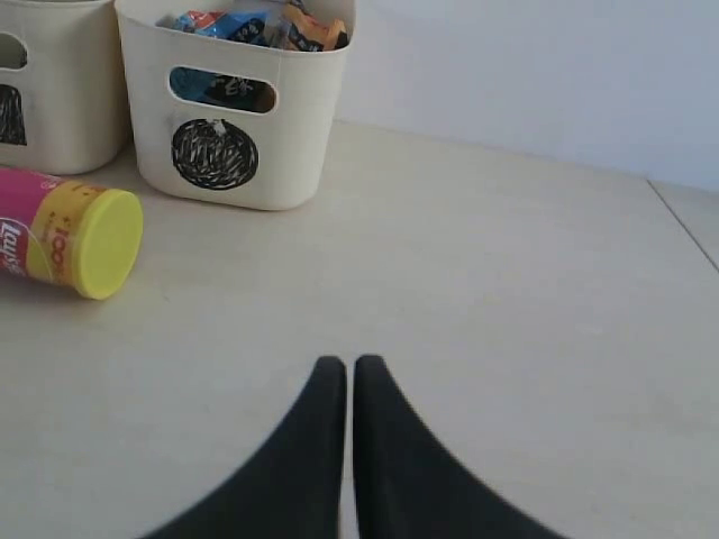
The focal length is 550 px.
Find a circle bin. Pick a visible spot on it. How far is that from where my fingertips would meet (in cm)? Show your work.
Where the fingertips would meet: at (354, 393), depth ≈ 12.0 cm
Circle bin: at (242, 125), depth ≈ 42.5 cm
Forward = object depth - fingertip depth = 42.5 - 12.0 = 30.5 cm
Right of the fingertips ≈ -8.7 cm
Down from the fingertips ≈ -12.5 cm
Straight-line distance = √(forward² + right² + down²) = √(30.5² + (-8.7)² + (-12.5)²) = 34.1 cm
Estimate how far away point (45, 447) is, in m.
0.280
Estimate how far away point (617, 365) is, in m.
0.404
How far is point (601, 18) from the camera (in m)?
0.579
